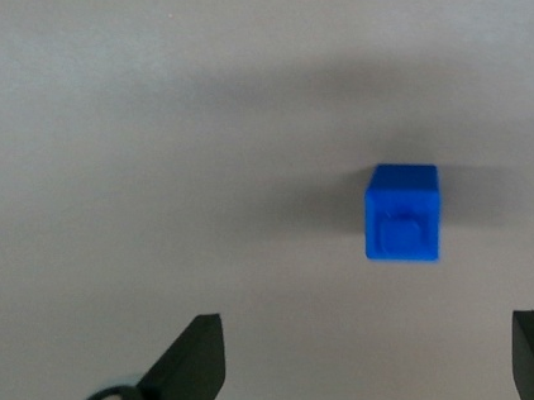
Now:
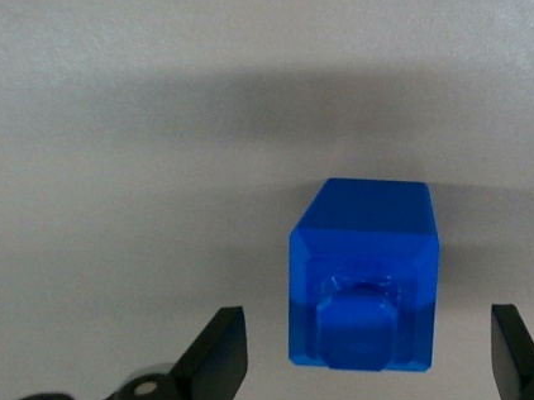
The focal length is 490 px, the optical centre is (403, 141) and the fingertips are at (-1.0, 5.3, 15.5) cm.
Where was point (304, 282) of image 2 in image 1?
[373, 215]
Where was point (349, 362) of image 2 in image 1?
[398, 252]
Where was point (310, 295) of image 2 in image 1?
[376, 220]
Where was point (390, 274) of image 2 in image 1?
[417, 211]
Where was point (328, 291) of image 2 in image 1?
[385, 218]
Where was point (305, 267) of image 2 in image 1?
[373, 209]
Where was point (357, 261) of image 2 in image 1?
[400, 203]
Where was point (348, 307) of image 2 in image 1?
[396, 225]
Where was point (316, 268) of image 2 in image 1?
[379, 209]
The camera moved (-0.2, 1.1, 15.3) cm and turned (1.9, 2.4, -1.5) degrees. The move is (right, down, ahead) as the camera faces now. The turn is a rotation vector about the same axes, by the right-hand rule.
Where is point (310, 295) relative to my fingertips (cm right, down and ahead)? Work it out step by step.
Match in image 1: (376, 220)
Lens distortion: small
Without the rotation = (376, 220) rotated by (-1.9, -2.4, 1.5) degrees = (353, 236)
Disparity in y = 236 − 295 = -59 px
Pixels from centre = 236 − 141 = 95 px
Depth = (focal length × move down − pixels from centre × move ahead) ÷ disparity = (490 × 1.1 − 95 × 15.3) ÷ (-59) = (539 − 1453.5) ÷ (-59) = -914.5 ÷ (-59) = 15.5 cm
Right of the camera = (x − centre x) × depth ÷ focal length = (310 − 403) × 15.5 ÷ 490 = -2.9 cm
Down from the camera = (y − centre y) × depth ÷ focal length = (295 − 141) × 15.5 ÷ 490 = 4.9 cm
Offset = (right, down, depth) − fingertips = (-2.9, 4.9, 15.5) − (-1.0, 5.3, 15.5) = (-1.9, -0.4, 0.0) cm
Between the fingers? yes
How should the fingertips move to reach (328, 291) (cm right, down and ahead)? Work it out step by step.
Match in image 1: (385, 218)
Lens distortion: small
Without the rotation = (385, 218) rotated by (-1.9, -2.4, 1.5) degrees = (362, 234)
Disparity in y = 234 − 291 = -57 px
Pixels from centre = 234 − 141 = 93 px
Depth = (focal length × move down − pixels from centre × move ahead) ÷ disparity = (490 × 1.1 − 93 × 15.3) ÷ (-57) = (539 − 1422.9) ÷ (-57) = -883.9 ÷ (-57) = 15.5 cm
Right of the camera = (x − centre x) × depth ÷ focal length = (328 − 403) × 15.5 ÷ 490 = -2.4 cm
Down from the camera = (y − centre y) × depth ÷ focal length = (291 − 141) × 15.5 ÷ 490 = 4.7 cm
Offset = (right, down, depth) − fingertips = (-2.4, 4.7, 15.5) − (-1.0, 5.3, 15.5) = (-1.4, -0.6, 0.0) cm
Between the fingers? yes
